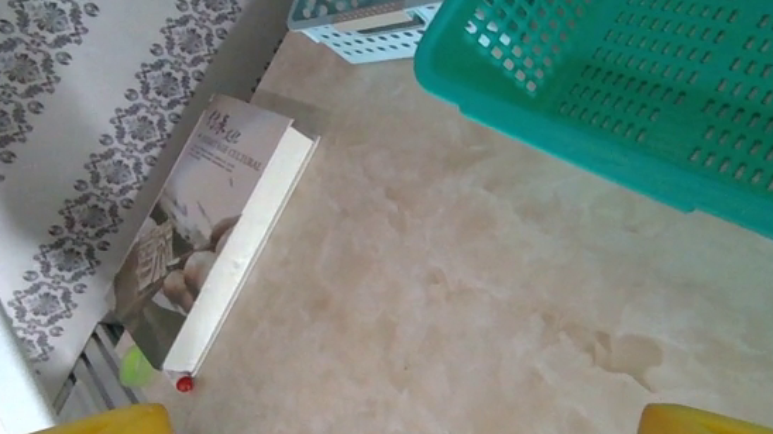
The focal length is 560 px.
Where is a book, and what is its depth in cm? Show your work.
Pixel: (240, 164)
Edges: (141, 352), (268, 111)
Span in the image = √((268 − 141)² + (352 − 111)²) = 272 px
Physical span ≈ 26.8 cm
Depth = focal length × physical span / span in the image = 560 × 26.8 / 272 = 55.2 cm
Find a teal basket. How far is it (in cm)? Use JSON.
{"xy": [650, 30], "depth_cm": 37.3}
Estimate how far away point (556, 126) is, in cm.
27.3
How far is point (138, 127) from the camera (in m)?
0.654
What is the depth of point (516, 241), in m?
0.385
